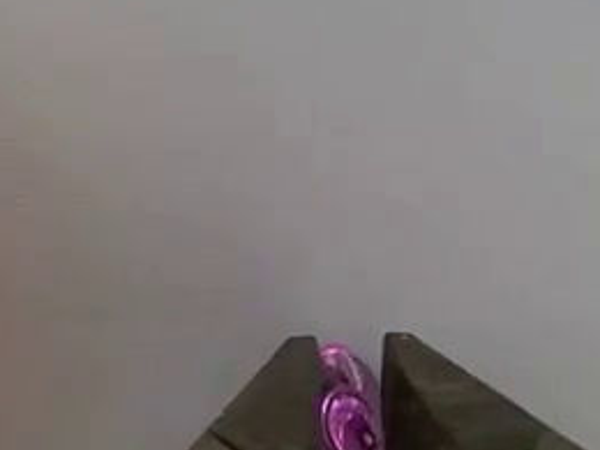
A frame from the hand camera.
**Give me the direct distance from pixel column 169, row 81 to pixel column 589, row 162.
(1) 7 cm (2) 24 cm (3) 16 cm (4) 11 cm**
(1) 7 cm

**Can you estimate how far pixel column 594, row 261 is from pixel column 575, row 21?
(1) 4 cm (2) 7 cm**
(1) 4 cm

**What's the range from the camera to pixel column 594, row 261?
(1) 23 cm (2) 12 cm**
(2) 12 cm

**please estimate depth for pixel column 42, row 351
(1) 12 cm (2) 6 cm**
(1) 12 cm

